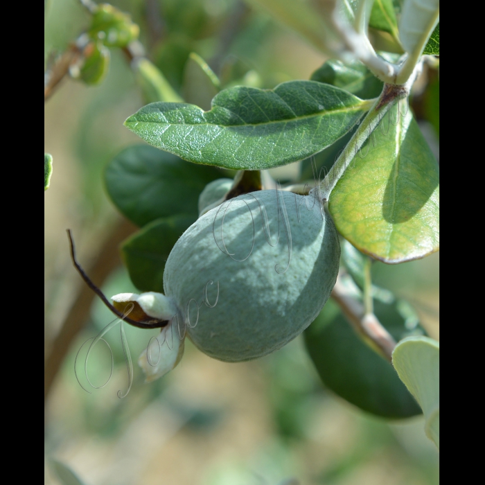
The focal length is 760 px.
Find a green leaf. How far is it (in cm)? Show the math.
Location: (251, 125)
Endpoints: (127, 127), (368, 108)
Apparent size = √((368 - 127)² + (127 - 108)²) = 242 px
Real size ≈ 5.3 cm
Depth = focal length × real size / apparent size = 760 × 5.3 / 242 = 16.6 cm
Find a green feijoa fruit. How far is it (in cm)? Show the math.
Location: (252, 273)
Endpoints: (181, 332), (324, 210)
Apparent size = √((324 - 181)² + (332 - 210)²) = 188 px
Real size ≈ 3.8 cm
Depth = focal length × real size / apparent size = 760 × 3.8 / 188 = 15.4 cm
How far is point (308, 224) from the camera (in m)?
0.158
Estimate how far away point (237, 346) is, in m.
0.152
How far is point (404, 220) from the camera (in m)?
0.157
